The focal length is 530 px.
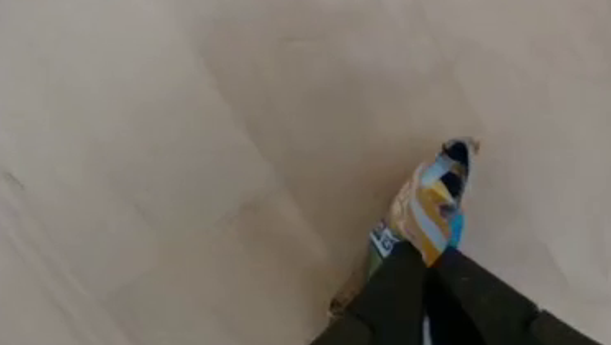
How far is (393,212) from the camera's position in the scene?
11.5 centimetres

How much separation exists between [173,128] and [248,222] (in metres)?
0.03

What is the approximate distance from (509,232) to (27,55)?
0.394ft

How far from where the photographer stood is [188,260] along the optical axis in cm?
13.0

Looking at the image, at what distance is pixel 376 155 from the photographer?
0.423 ft

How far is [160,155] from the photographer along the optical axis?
0.13 meters

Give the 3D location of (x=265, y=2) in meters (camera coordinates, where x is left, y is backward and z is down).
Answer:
(0.009, -0.123, -0.039)

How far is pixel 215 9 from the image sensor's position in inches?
4.84

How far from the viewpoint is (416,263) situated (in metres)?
0.09

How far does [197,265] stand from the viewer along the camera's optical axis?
130mm

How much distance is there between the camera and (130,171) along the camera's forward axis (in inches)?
4.99

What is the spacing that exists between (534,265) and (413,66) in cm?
6.1

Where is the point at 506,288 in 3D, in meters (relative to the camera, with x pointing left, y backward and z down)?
(-0.031, -0.079, 0.018)

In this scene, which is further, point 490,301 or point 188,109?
point 188,109

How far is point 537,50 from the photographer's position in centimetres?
12.7

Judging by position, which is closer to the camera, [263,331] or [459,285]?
[459,285]

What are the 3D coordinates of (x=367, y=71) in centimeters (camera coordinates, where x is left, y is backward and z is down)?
(-1.5, -12.6, -2.4)

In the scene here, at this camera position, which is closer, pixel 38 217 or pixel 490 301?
pixel 490 301

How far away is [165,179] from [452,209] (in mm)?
65

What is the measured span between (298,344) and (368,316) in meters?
0.07

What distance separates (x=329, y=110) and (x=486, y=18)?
4.5 centimetres
